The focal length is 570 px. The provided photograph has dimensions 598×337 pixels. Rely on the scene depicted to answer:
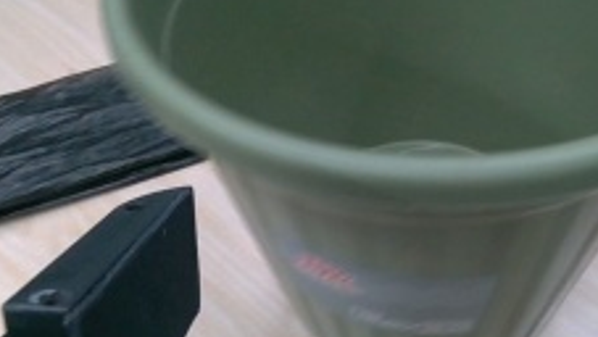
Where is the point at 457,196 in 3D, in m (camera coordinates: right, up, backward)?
(0.038, -0.007, -0.135)

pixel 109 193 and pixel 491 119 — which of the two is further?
pixel 109 193

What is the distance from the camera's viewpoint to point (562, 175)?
131 mm

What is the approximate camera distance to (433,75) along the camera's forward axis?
32.7 centimetres

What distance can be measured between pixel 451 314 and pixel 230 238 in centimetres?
18.4

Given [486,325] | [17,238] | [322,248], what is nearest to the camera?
[322,248]

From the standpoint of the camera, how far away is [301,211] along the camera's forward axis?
17.1 cm

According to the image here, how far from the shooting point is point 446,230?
0.159 meters

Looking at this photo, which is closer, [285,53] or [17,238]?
[285,53]

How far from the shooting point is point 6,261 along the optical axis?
1.231 feet

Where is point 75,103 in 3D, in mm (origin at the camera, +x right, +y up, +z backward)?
(-160, 46, -434)

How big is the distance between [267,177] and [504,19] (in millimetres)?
196

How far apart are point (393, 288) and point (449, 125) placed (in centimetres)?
18.0

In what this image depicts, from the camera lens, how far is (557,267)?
19.2 cm

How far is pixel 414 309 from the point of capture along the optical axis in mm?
203

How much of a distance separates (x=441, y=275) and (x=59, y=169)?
0.991ft

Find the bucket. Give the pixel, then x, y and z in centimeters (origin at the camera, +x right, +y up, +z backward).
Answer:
[449,85], at (8.9, 4.9, -32.9)

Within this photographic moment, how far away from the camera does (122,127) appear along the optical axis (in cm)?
41.9
